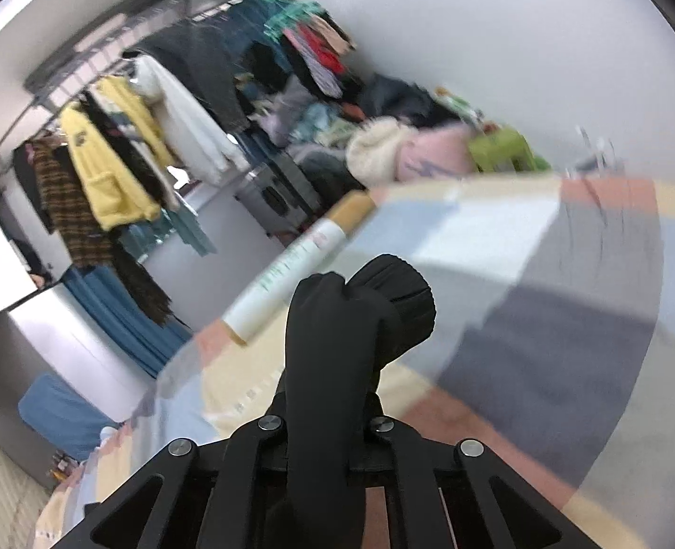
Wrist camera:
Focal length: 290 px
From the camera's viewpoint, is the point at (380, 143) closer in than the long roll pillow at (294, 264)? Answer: nope
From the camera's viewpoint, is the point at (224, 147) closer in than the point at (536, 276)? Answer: nope
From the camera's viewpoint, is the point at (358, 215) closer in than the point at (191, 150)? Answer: yep
